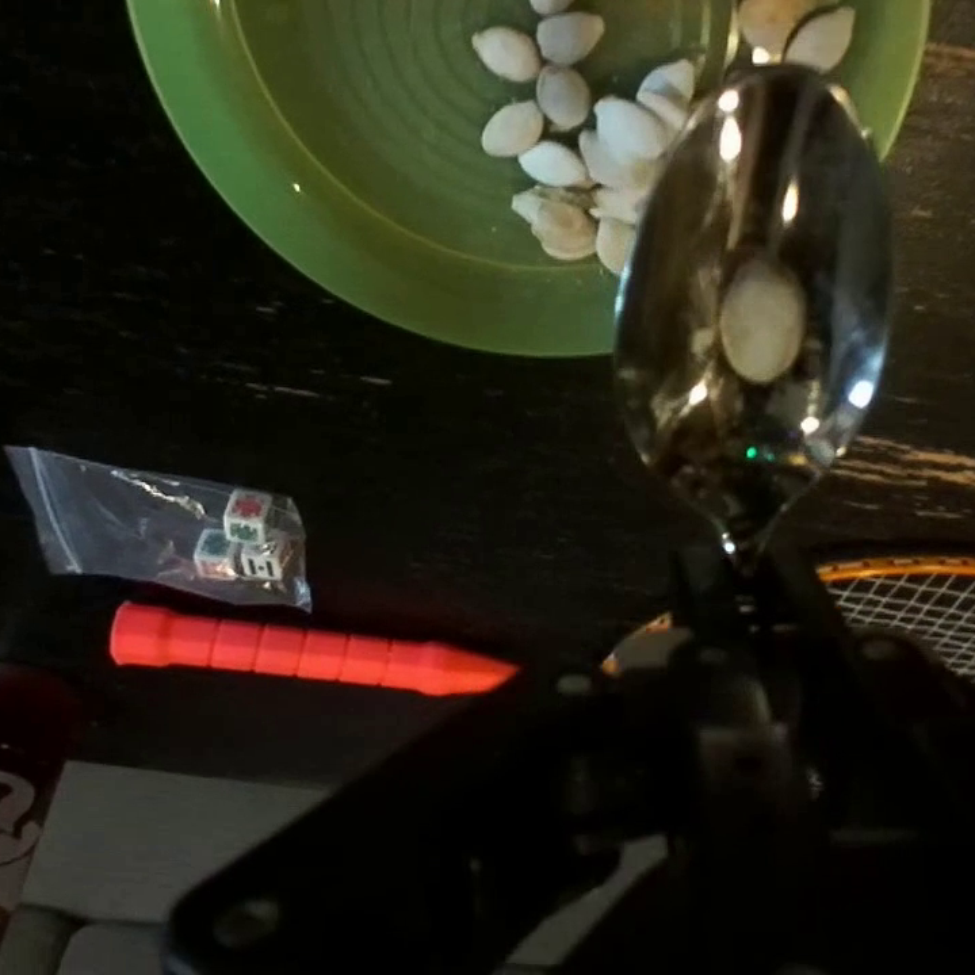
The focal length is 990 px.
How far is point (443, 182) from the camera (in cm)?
28.2
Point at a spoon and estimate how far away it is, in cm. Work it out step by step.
Pixel: (756, 423)
Opposite edges: (712, 524), (804, 66)
Size in pixels = √((804 - 712)² + (524 - 66)²) = 467 px
Physical size ≈ 6.7 cm
Depth = focal length × physical size / size in pixels = 990 × 6.7 / 467 = 14.2 cm
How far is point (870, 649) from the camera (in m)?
0.13
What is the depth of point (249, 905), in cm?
8.6
